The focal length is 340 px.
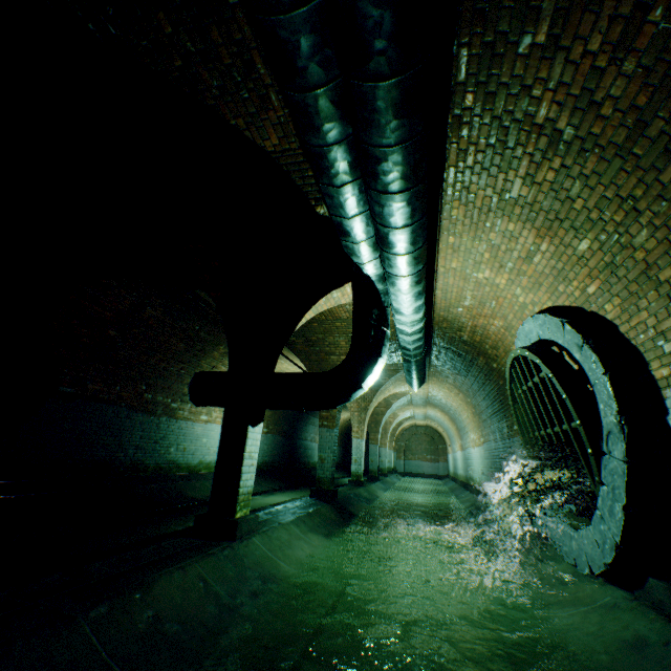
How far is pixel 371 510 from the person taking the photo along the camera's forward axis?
9742 millimetres

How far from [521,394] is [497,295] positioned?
5.64 feet

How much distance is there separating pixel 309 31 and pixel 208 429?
1194 cm

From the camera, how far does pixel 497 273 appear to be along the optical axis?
5293 millimetres

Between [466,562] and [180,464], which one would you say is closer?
[466,562]

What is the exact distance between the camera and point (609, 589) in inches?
141

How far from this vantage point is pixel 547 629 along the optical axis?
3.23 meters

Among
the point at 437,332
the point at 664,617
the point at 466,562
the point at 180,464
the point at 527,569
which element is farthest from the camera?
the point at 180,464

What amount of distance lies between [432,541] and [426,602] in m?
3.50

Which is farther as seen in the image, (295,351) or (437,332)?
(295,351)

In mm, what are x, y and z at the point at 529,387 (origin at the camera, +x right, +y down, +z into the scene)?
(3043, 812, 5250)

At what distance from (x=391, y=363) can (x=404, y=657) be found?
29.6 feet

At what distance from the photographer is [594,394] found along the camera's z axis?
12.2 feet

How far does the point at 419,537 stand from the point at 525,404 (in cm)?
413

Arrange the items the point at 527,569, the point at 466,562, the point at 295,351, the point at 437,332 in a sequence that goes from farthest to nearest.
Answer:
the point at 295,351
the point at 437,332
the point at 466,562
the point at 527,569

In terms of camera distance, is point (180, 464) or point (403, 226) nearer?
point (403, 226)

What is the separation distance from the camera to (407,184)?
2.97 metres

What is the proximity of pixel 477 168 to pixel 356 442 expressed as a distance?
39.7 ft

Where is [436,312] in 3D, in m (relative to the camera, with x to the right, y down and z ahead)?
(2.33, -0.52, 7.74)

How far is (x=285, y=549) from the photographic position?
471 centimetres

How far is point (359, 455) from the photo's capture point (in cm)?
1387

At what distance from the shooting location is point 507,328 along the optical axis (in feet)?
20.9

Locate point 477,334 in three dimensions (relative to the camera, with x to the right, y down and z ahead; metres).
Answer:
(3.26, -0.01, 7.71)
